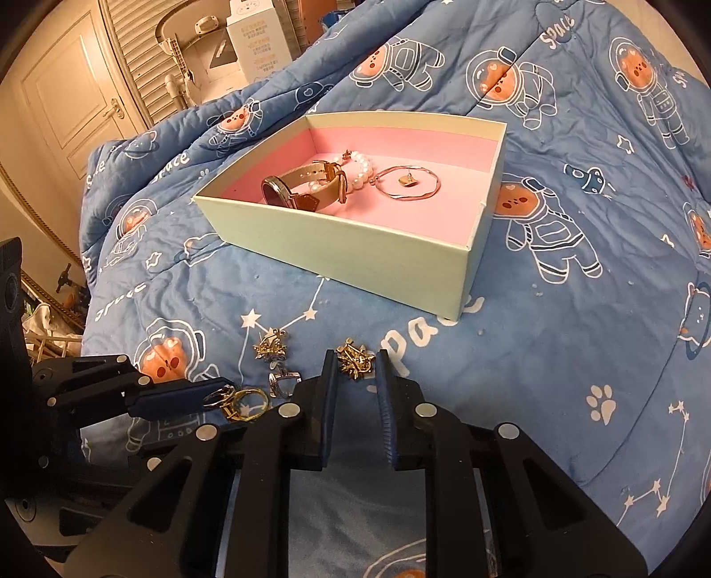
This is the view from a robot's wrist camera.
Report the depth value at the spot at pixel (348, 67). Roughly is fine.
approximately 284 mm
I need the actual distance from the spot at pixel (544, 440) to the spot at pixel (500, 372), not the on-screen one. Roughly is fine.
approximately 40 mm
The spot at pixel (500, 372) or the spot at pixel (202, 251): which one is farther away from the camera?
the spot at pixel (202, 251)
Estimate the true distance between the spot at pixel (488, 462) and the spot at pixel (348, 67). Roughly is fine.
approximately 417 mm
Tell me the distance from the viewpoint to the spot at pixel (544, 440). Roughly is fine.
approximately 82 mm
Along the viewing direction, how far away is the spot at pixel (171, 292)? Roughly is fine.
approximately 181 mm
